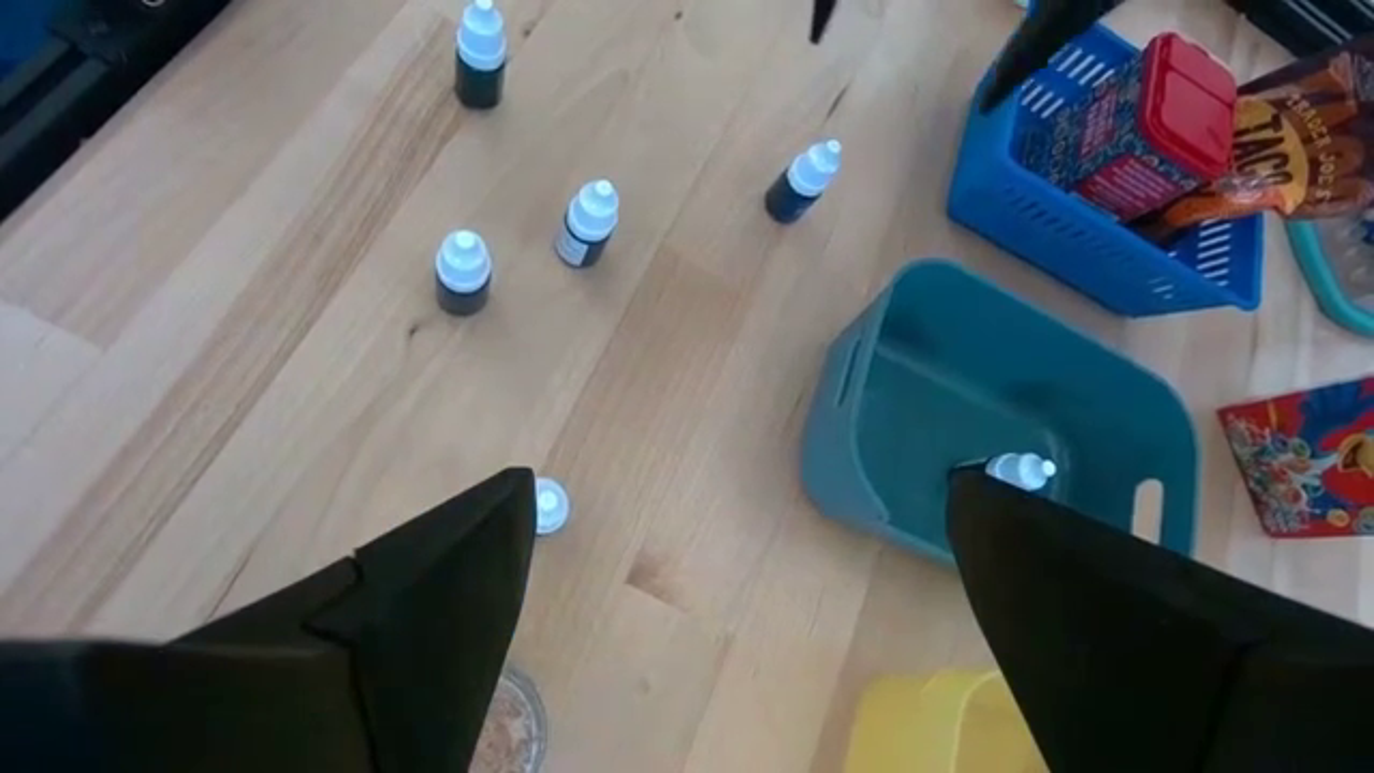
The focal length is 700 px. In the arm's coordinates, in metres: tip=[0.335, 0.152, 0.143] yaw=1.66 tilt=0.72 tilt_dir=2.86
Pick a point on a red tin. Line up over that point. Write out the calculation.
Red tin: pixel (1186, 106)
Spot straight below the gripper: (582, 557)
Error right in the picture ≈ 0.241 m
Error up in the picture ≈ 0.188 m
Picture right, in the arm's axes = (cos(yaw), sin(yaw)) = (cos(1.66), sin(1.66)) = (-0.089, 0.996)
Picture up, in the arm's axes = (-sin(yaw), cos(yaw)) = (-0.996, -0.089)
Move = error right × picture right + error up × picture up = 0.241 × (-0.089, 0.996) + 0.188 × (-0.996, -0.089) = (-0.209, 0.223) m
Goal = tip + move = (0.335, 0.152) + (-0.209, 0.223) = (0.126, 0.375) m
Distance to move = √((-0.209)² + 0.223²) = 0.306 m
Lined up before moving (within 0.02 m)? 0.306 ≥ 0.02, so no
